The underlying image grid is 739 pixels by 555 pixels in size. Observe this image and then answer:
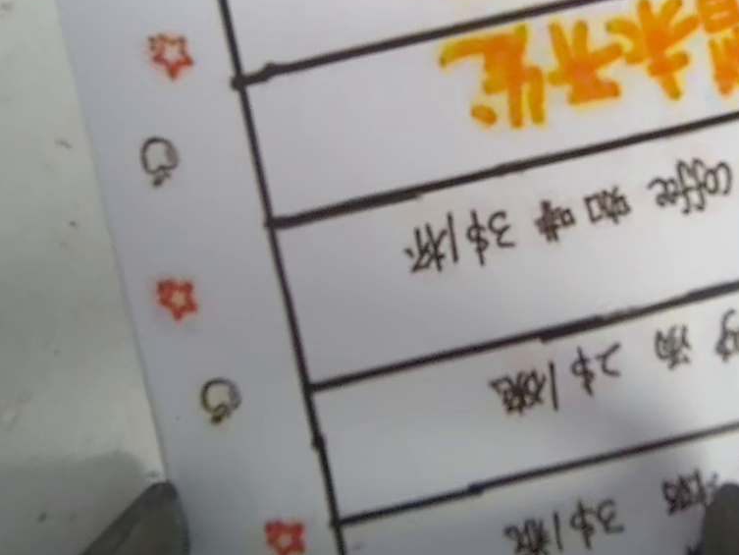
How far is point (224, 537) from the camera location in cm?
10.8

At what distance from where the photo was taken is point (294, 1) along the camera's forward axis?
0.09 m

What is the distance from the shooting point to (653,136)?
0.09 meters

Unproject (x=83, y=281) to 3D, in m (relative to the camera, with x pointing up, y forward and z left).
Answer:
(0.001, 0.100, 0.039)

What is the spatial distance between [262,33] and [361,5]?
0.01m

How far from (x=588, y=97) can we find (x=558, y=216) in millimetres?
16

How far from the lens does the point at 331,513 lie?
0.335 ft

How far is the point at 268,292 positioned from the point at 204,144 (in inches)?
0.82

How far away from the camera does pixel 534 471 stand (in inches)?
3.84

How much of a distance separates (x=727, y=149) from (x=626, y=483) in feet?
0.15

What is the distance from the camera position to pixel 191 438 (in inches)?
4.11

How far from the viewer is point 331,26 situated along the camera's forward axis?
85 millimetres

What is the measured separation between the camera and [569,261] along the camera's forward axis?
9.0cm

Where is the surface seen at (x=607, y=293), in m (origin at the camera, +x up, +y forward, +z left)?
(-0.002, 0.091, -0.033)

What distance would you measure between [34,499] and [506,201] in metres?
0.07

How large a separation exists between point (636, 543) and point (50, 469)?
82 mm

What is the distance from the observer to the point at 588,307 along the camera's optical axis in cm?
9.1

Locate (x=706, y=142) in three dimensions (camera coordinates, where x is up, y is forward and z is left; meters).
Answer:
(0.017, 0.085, -0.047)
